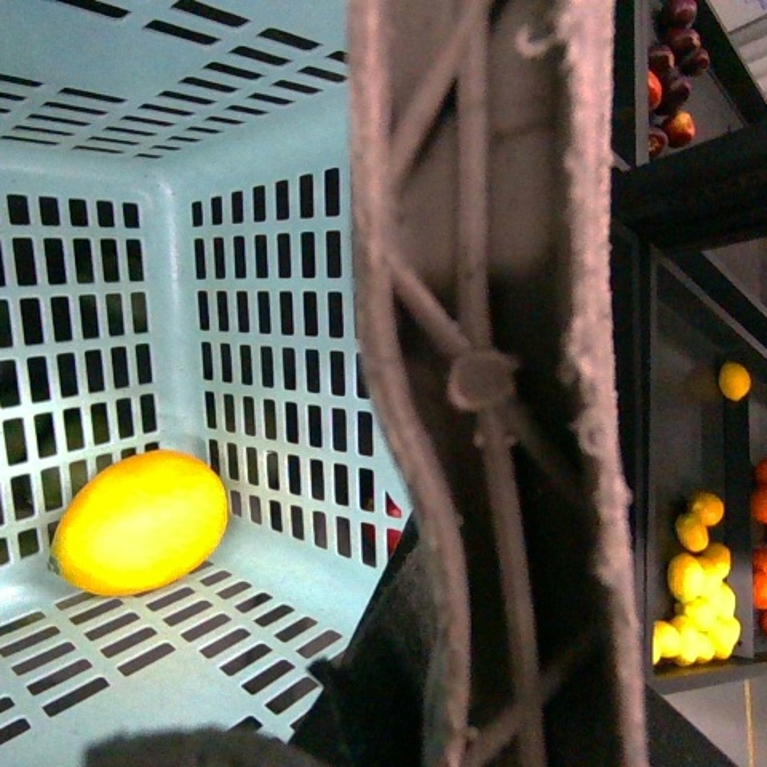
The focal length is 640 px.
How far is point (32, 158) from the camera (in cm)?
27.3
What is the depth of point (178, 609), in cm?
29.3
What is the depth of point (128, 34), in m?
0.181
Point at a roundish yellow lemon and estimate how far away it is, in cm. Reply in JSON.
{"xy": [139, 521], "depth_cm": 29.7}
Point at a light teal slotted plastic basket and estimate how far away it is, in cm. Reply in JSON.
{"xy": [21, 222], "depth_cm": 27.6}
